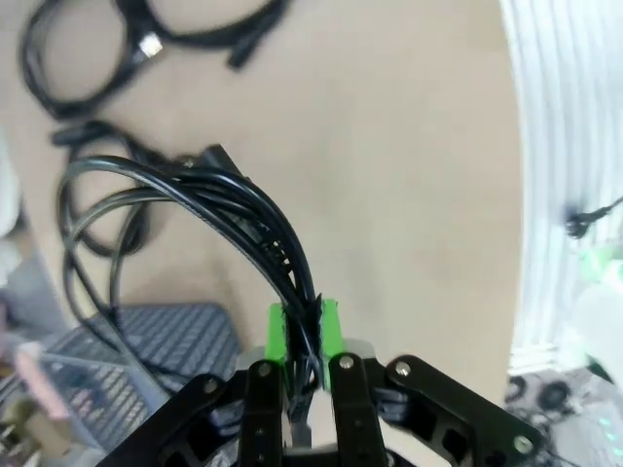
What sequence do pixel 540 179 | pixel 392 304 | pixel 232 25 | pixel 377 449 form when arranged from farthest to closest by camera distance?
pixel 540 179, pixel 392 304, pixel 232 25, pixel 377 449

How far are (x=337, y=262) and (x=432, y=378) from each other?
0.772ft

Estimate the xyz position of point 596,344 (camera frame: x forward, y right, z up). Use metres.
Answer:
(0.388, 0.423, -0.159)

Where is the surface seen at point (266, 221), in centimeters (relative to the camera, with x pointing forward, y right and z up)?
(13.5, -1.8, 0.7)

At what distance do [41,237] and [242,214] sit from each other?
43.0 cm

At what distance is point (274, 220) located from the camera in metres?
0.133

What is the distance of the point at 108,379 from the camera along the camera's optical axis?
1.327 ft

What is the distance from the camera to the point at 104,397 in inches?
15.37

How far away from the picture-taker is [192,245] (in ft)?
1.145

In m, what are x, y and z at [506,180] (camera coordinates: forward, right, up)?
(0.277, 0.171, 0.051)

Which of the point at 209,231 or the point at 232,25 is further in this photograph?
the point at 209,231

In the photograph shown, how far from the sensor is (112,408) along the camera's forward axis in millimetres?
399

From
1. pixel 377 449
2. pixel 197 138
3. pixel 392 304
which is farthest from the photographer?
pixel 392 304

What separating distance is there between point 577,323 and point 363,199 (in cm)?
43.6

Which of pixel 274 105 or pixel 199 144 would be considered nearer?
pixel 274 105

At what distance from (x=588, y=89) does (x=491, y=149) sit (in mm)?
261

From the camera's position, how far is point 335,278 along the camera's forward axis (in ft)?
1.107

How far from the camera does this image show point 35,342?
72.11 inches

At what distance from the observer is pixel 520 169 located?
27.1cm

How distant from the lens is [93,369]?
38.4cm

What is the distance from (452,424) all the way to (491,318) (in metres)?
0.288

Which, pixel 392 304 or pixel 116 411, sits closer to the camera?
pixel 392 304

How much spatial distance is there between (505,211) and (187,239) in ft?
1.018
